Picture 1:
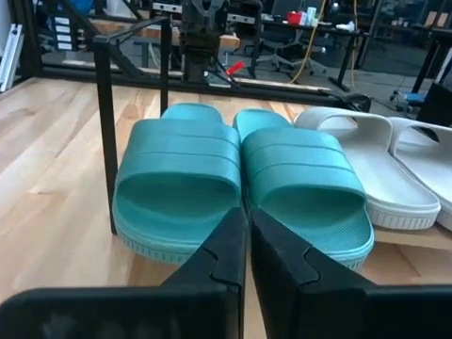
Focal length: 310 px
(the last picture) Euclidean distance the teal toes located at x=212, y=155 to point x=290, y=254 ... 18.0 centimeters
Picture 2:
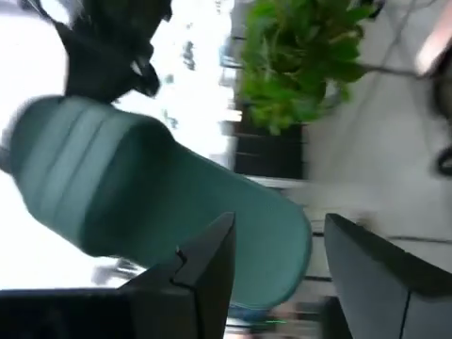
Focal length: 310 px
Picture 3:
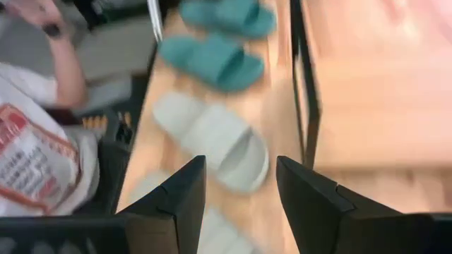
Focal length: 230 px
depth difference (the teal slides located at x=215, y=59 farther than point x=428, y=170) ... 13.5 centimeters
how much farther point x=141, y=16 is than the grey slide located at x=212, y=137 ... 34.2 centimeters
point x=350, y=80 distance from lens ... 35.0 centimeters
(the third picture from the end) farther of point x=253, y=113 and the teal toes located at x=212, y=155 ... point x=253, y=113
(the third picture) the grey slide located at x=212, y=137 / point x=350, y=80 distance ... 22.8 centimeters
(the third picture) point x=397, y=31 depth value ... 42.8 centimeters
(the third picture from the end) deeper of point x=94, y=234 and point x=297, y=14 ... point x=297, y=14
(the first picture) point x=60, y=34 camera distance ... 160.0 centimeters
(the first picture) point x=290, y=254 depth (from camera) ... 7.2 centimeters
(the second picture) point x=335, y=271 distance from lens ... 9.0 centimeters
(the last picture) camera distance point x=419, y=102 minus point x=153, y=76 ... -22.8 centimeters
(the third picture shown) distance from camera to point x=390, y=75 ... 33.8 centimeters
